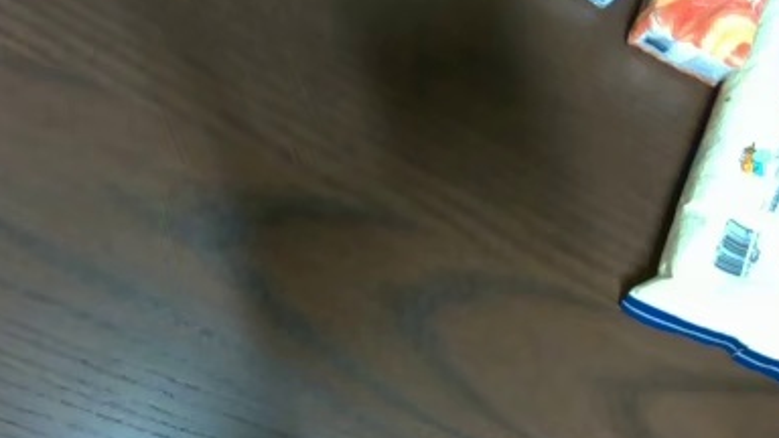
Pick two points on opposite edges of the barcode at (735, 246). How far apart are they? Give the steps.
Physical span ≈ 2.2 cm
Edges: (727, 273), (742, 227)
Span in the image = √((742 - 727)² + (273 - 227)²) = 48 px
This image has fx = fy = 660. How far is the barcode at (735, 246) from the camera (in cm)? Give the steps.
Distance from the camera = focal length · physical span / span in the image = 660 · 2.2 / 48 = 30.3 cm
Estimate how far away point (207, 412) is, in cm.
26.4
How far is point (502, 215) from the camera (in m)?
0.301
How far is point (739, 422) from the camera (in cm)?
32.7
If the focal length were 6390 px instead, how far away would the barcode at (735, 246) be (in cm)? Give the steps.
Distance from the camera = focal length · physical span / span in the image = 6390 · 2.2 / 48 = 292.9 cm
